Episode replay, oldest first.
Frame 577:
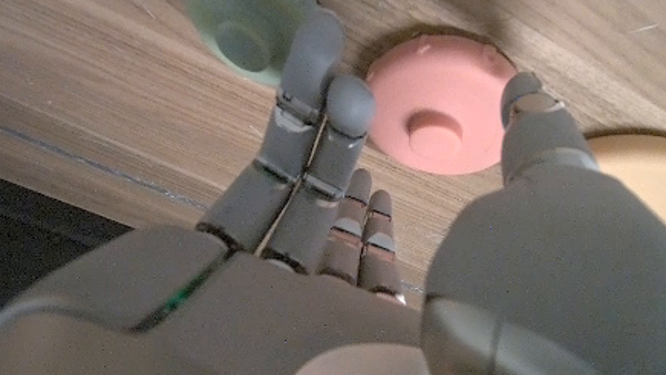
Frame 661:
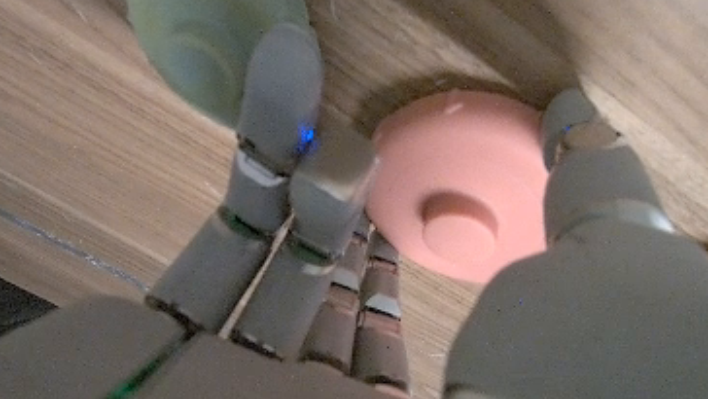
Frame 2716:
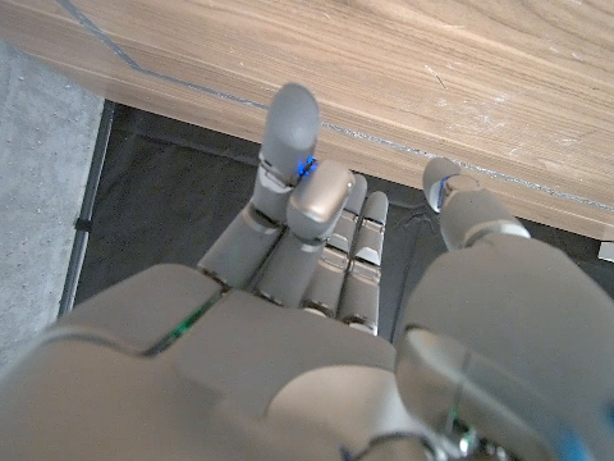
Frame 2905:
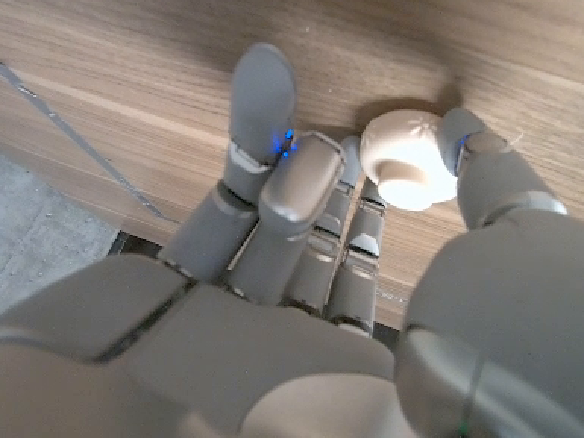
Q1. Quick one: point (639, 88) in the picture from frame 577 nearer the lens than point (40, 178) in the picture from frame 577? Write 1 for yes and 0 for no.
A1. 1

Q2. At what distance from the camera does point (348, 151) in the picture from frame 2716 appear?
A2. It's about 21.5 inches away.

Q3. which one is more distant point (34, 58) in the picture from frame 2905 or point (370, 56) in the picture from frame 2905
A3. Farther: point (34, 58) in the picture from frame 2905

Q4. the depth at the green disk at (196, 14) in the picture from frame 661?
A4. It's 5.4 inches away.

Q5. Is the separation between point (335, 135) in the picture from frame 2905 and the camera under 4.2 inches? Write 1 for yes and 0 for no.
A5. 0

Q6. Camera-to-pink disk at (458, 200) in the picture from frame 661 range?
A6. The pink disk at (458, 200) in the picture from frame 661 sits about 5.4 inches away.

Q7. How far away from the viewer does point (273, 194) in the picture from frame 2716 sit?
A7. It's roughly 3.8 inches from the lens.

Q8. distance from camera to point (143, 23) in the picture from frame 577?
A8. The camera is 8.1 inches from point (143, 23) in the picture from frame 577.

